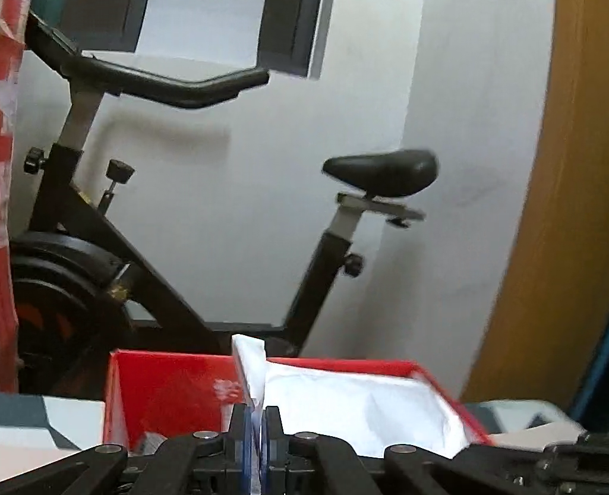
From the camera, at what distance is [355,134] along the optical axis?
3.946 feet

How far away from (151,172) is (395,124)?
681mm

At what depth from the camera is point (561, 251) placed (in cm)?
70.9

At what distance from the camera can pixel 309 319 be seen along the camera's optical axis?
98.2 cm

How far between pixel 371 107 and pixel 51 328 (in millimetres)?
981

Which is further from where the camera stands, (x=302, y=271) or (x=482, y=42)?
(x=302, y=271)

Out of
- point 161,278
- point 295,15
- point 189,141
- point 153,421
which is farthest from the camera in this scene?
point 295,15

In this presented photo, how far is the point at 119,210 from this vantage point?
3.538ft

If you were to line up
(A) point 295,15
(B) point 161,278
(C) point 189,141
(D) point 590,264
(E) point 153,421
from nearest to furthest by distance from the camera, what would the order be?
(E) point 153,421, (D) point 590,264, (B) point 161,278, (C) point 189,141, (A) point 295,15

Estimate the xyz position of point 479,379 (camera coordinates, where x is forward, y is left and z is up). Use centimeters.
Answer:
(78.9, -34.7, -24.4)

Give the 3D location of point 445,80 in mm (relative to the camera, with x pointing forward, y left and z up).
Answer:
(1046, -365, 434)

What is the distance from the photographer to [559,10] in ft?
2.10

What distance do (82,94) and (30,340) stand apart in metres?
0.52

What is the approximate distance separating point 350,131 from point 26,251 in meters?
0.86

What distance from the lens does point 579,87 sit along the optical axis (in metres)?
0.63

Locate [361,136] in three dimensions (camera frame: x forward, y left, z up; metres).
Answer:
(1.209, -0.162, 0.311)

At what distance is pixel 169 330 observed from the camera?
2.972 ft

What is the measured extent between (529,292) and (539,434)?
0.25m

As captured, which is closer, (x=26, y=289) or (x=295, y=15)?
(x=26, y=289)

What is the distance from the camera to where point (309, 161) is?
1.19 metres

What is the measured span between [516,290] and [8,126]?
0.92m

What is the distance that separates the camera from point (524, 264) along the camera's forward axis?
725 millimetres

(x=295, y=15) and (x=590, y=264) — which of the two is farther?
(x=295, y=15)
